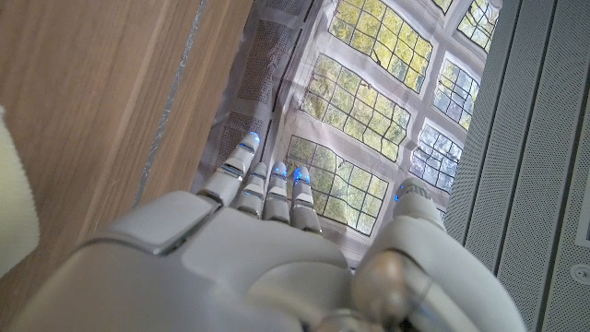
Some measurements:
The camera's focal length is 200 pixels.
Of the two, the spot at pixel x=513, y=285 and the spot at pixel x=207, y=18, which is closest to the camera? The spot at pixel x=207, y=18
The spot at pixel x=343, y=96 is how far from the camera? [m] 0.571 meters
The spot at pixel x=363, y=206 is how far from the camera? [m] 0.609 meters
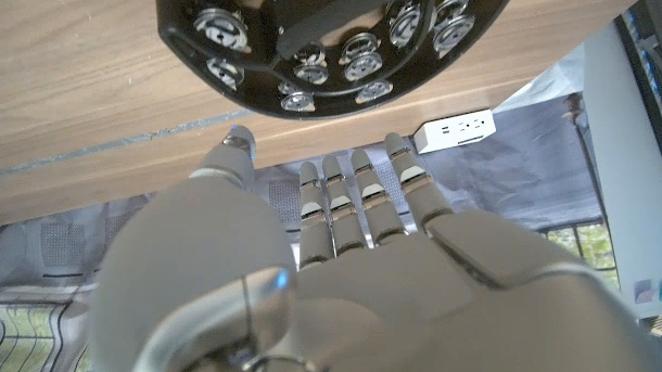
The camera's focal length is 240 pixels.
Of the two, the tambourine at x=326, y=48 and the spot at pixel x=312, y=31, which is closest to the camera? The spot at pixel x=312, y=31
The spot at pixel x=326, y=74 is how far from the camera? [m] 0.226 meters
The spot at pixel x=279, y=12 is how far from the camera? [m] 0.159 meters
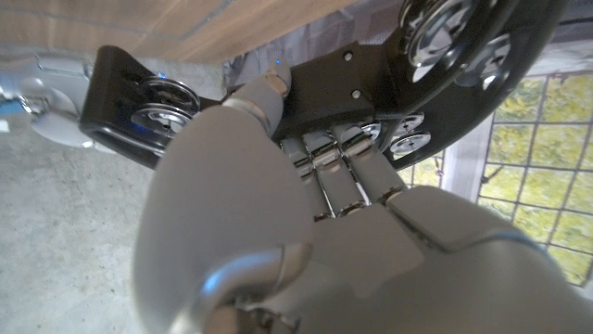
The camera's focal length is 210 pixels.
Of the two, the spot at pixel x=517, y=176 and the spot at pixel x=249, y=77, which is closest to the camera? The spot at pixel x=517, y=176
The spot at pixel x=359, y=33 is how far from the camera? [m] 0.510 meters
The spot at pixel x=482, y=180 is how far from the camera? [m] 0.410 meters
